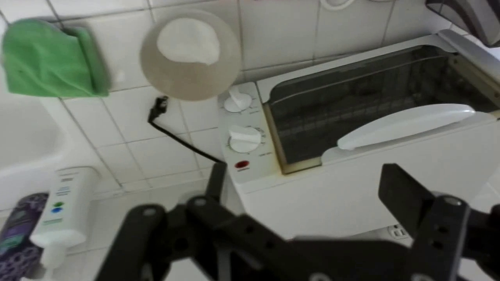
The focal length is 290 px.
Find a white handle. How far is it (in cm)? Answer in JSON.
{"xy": [406, 126], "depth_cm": 30.0}
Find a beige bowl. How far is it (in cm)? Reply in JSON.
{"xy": [187, 84], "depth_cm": 40.3}
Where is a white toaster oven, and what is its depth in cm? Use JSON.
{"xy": [297, 203], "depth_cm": 36.8}
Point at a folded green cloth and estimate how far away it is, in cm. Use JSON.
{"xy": [47, 58], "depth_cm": 36.5}
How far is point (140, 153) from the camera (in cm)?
54.4
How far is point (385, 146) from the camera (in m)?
0.314
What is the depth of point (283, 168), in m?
0.328
